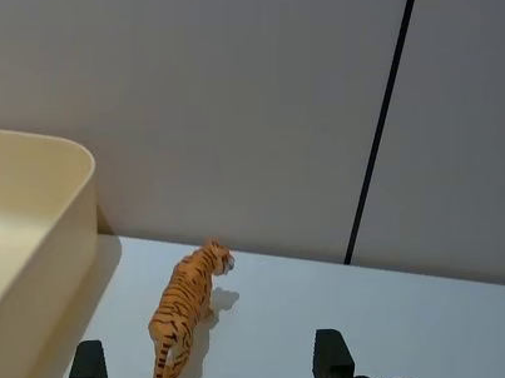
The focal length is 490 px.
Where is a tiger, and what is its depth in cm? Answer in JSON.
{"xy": [183, 301], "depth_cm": 27.5}
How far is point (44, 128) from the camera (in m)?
0.38
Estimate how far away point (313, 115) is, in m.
0.34
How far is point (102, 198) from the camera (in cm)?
40.4
